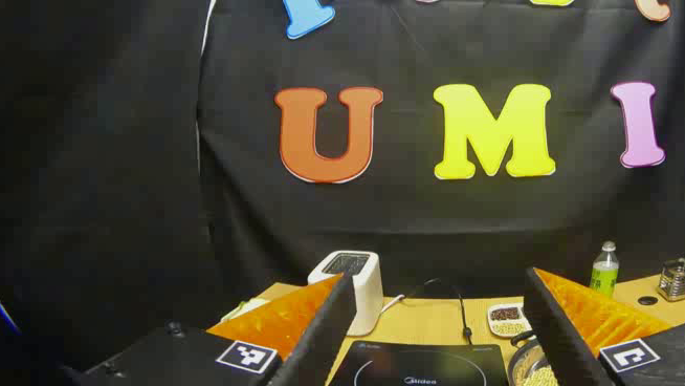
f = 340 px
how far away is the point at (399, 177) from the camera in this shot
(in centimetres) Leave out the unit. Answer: 85
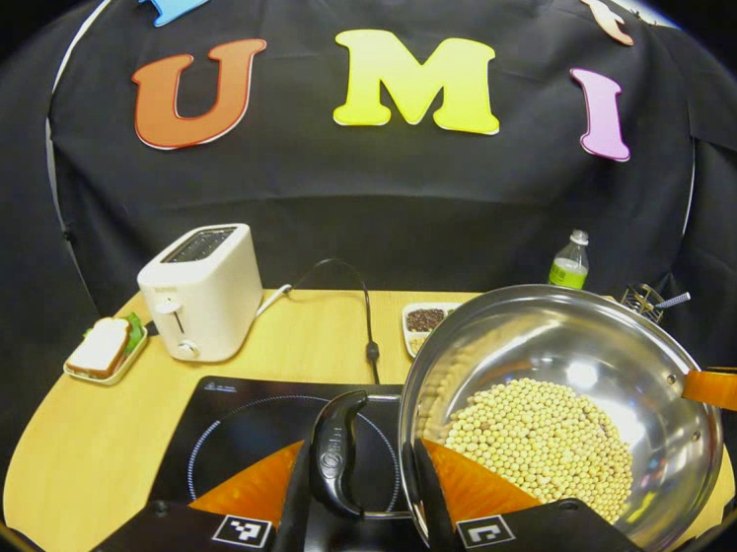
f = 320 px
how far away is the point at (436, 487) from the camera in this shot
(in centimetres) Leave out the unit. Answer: 9
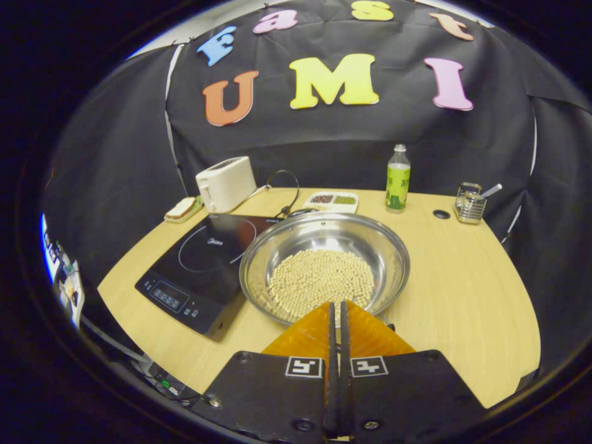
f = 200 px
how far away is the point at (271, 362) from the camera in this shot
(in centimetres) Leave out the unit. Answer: 6
